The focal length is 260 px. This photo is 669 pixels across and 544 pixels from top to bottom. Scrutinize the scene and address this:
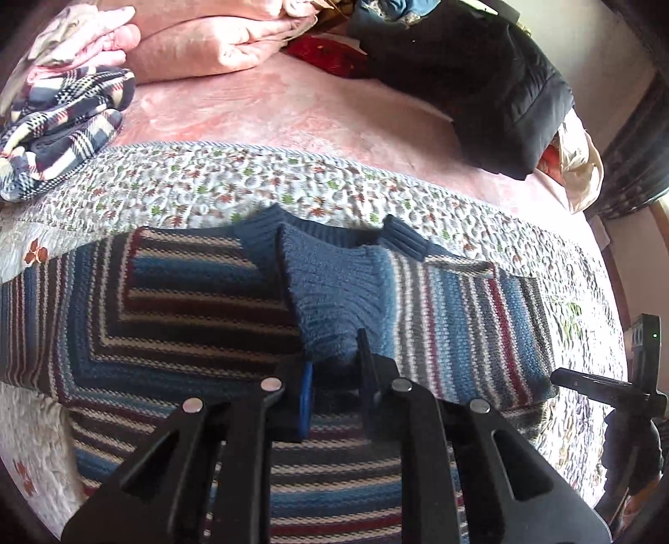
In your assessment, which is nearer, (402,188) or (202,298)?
(202,298)

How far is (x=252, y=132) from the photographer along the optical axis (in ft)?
1.01

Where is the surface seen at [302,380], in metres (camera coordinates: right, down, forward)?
(-0.011, 0.035, 0.082)

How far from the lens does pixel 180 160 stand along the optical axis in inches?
10.21

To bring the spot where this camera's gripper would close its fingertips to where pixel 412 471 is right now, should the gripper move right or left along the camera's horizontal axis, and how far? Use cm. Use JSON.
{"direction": "right", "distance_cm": 1.9}

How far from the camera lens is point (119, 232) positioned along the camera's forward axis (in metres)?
0.21

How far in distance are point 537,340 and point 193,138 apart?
0.52 m

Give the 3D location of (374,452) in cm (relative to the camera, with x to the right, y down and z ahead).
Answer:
(3.2, 14.2, 17.1)

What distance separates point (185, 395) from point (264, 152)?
28.2 centimetres

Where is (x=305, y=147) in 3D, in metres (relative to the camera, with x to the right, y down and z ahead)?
(-0.040, -0.173, 0.313)

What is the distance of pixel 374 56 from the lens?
1.496 ft

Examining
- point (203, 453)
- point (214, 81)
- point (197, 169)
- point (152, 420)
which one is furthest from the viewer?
point (214, 81)

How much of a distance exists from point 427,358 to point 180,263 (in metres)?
0.22

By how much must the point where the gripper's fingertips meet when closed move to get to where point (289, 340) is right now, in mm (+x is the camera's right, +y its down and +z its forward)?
(-36, 16, 70)

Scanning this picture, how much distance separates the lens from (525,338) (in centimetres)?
22.6

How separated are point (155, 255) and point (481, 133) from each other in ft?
1.51

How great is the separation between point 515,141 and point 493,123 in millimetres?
44

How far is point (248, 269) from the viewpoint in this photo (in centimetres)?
21.3

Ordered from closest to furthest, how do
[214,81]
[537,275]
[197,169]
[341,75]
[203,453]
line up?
[203,453]
[197,169]
[537,275]
[214,81]
[341,75]

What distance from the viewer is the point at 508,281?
10.30 inches

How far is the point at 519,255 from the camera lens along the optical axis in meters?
0.31

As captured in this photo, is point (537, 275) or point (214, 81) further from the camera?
point (214, 81)

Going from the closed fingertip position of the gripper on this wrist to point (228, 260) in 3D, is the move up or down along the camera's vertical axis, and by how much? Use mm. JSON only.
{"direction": "up", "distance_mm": 49}

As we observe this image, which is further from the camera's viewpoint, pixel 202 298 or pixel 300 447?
pixel 202 298

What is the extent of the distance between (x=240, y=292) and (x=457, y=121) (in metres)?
0.41

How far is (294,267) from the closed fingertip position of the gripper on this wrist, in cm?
5.5

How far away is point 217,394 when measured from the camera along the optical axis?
6.66 inches
